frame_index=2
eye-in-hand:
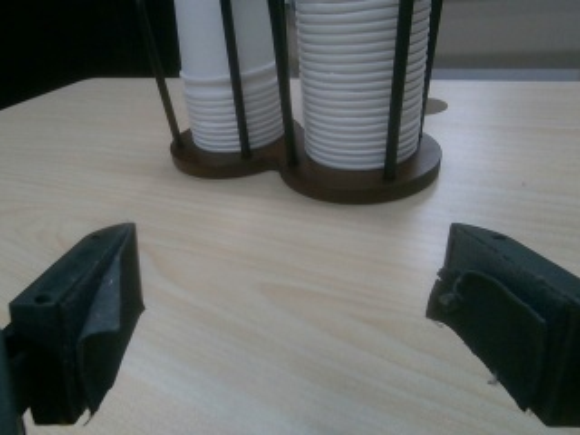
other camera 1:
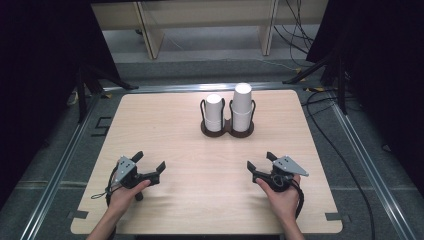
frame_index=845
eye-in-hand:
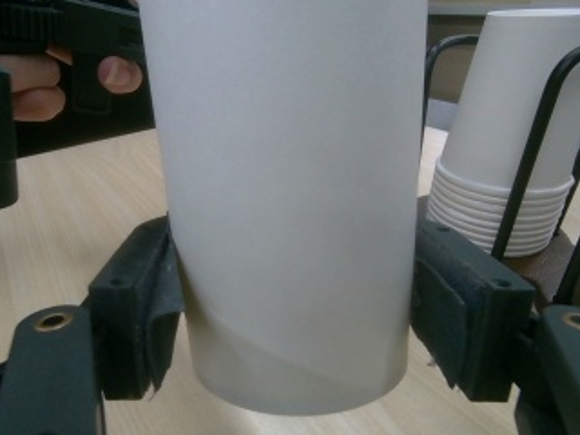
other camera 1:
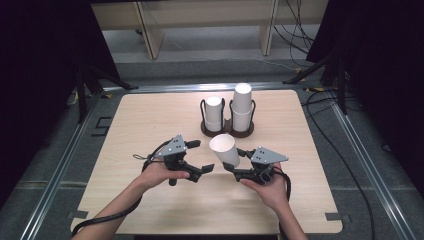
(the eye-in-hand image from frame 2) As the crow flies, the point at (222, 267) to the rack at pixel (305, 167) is 95 mm.
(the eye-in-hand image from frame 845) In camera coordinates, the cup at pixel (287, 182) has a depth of 64 mm.
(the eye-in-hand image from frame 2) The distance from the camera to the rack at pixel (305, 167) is 261 mm.
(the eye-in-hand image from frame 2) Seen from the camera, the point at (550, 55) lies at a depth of 1378 mm.
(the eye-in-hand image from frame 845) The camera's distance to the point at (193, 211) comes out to 71 mm.
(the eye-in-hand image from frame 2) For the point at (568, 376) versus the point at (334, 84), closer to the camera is the point at (568, 376).
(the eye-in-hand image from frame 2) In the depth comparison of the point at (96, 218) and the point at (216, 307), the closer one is the point at (216, 307).
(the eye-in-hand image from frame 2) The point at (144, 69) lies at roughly 1527 mm from the camera.
